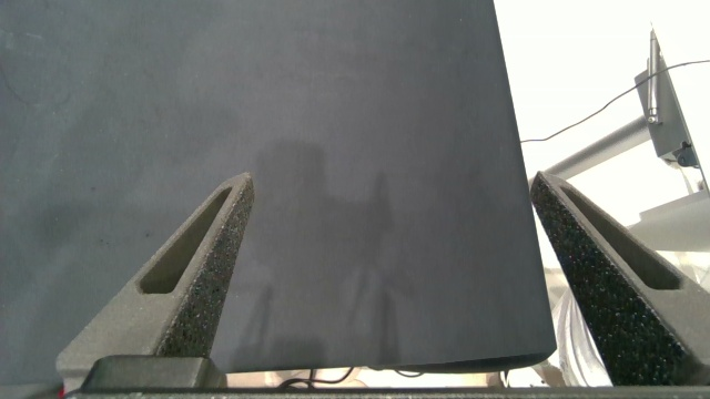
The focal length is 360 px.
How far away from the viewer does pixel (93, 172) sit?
11.6 inches.

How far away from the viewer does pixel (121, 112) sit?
12.4 inches.

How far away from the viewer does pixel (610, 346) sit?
3.3 inches.

